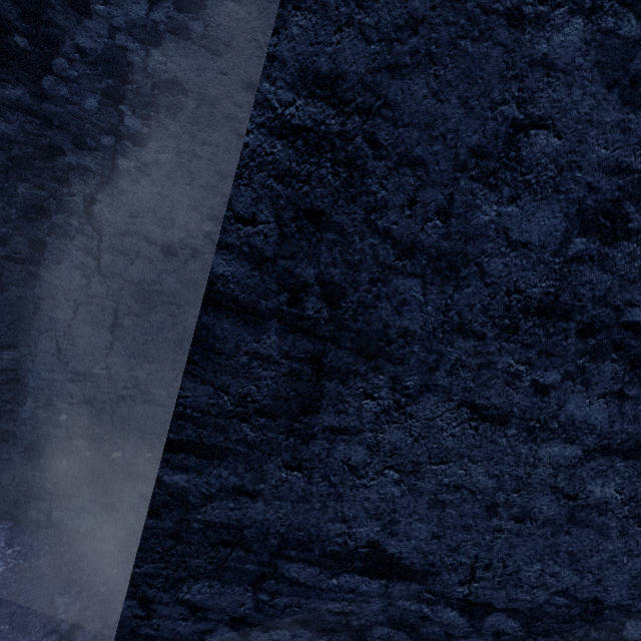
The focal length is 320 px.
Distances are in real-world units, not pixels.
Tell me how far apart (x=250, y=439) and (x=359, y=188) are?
40.5 inches

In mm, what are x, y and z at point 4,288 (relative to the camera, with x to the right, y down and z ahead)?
(-3353, -335, 3400)

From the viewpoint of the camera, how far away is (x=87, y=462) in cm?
397

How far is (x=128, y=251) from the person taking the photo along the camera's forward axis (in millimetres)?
3492

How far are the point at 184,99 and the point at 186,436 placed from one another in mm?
3417

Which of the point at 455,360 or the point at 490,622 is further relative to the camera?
the point at 490,622

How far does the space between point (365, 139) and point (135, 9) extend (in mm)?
3595

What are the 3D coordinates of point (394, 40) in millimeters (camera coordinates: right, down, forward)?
(233, -887, 1016)

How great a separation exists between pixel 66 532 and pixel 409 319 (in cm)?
541

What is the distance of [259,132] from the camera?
3.44 feet

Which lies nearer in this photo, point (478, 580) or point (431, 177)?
point (431, 177)

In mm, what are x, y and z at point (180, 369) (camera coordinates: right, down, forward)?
(-1648, 573, 3781)

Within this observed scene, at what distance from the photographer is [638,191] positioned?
116cm

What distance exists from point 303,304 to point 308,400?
38 cm

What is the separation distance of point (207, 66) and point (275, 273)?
3.24m

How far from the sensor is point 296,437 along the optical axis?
1290mm

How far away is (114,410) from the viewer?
3.85 m

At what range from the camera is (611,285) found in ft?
4.04

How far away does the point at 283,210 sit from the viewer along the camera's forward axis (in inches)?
43.4

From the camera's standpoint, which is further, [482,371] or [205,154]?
[205,154]

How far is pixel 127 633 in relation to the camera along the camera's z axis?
1447 millimetres

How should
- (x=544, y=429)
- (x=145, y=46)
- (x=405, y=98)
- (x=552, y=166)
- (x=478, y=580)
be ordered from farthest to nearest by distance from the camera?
1. (x=145, y=46)
2. (x=478, y=580)
3. (x=544, y=429)
4. (x=552, y=166)
5. (x=405, y=98)

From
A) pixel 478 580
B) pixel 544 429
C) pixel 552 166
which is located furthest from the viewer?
pixel 478 580
